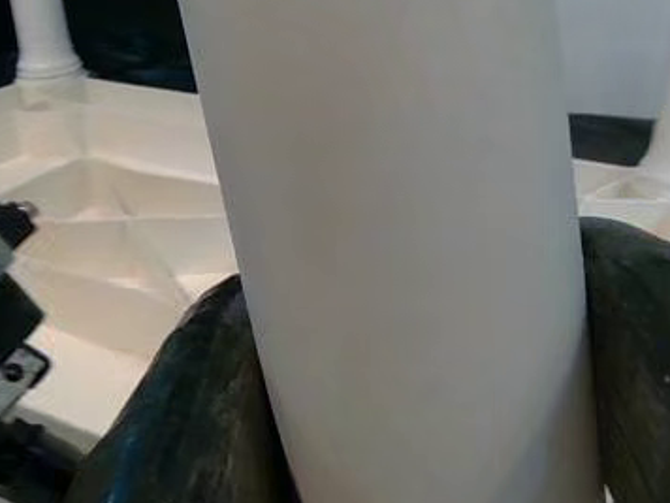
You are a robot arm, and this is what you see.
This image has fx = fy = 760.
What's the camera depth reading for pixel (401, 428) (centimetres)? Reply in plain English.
In camera coordinates, pixel (401, 428) has a depth of 6.9 centimetres.
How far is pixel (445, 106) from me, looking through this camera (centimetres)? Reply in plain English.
Pixel (445, 106) has a depth from the camera of 6.3 centimetres.
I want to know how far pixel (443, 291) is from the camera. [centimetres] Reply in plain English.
In camera coordinates, pixel (443, 291) has a depth of 6.6 centimetres.
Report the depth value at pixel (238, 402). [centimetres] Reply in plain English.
From where the picture was taken, pixel (238, 402) is about 7.0 centimetres away.
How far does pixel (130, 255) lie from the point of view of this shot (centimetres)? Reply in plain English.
From where the picture was taken, pixel (130, 255) is about 43.7 centimetres away.
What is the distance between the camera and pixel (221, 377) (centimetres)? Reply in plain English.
Pixel (221, 377) sits 7.1 centimetres from the camera.
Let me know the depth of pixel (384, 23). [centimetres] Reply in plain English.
The depth at pixel (384, 23) is 6.0 centimetres.
